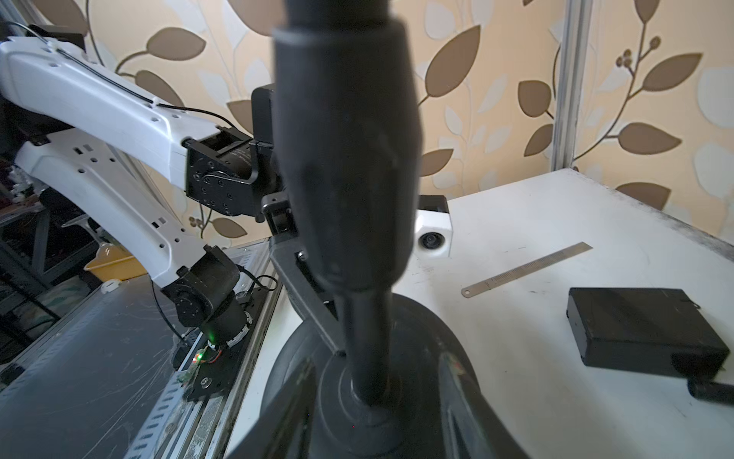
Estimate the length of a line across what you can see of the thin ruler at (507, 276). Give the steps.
Actual span ≈ 21.7 cm
Edge pixels: (462, 294), (588, 244)
Apparent span = √((588 - 462)² + (294 - 244)²) = 136 px
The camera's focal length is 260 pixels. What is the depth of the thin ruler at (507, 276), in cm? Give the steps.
Depth = focal length · actual span / apparent span = 260 · 21.7 / 136 = 41.5 cm
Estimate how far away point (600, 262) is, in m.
0.379
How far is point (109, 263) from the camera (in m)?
0.700
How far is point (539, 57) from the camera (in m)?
0.555
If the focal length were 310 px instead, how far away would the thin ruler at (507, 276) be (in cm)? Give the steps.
Depth = focal length · actual span / apparent span = 310 · 21.7 / 136 = 49.5 cm
